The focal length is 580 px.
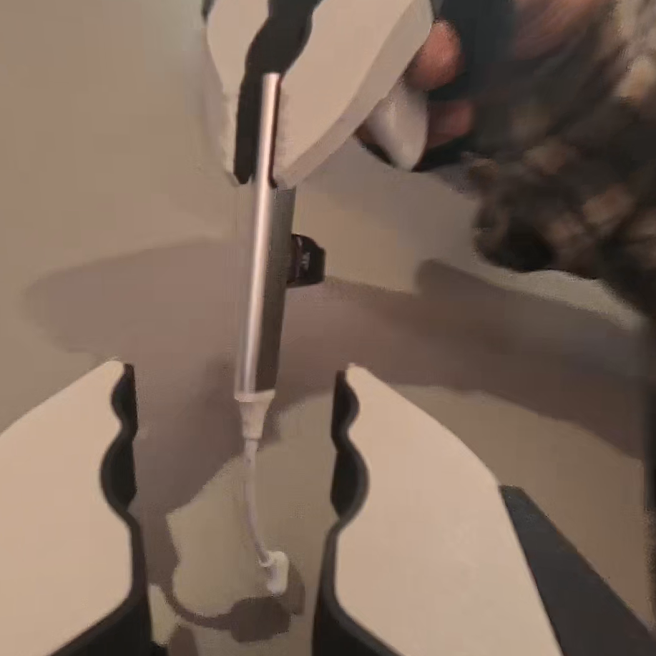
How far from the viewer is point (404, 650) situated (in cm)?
6.4

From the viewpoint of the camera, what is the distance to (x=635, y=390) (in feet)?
1.455

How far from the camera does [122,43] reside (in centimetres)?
42.4

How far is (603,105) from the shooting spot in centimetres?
26.7

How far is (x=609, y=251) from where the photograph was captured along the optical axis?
32.8cm

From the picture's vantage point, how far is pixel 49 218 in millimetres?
299

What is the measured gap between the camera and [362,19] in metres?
0.156

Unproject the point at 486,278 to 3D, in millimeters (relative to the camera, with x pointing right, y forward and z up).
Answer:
(106, 445, 29)

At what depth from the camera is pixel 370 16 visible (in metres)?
0.156

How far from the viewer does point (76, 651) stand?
0.186ft
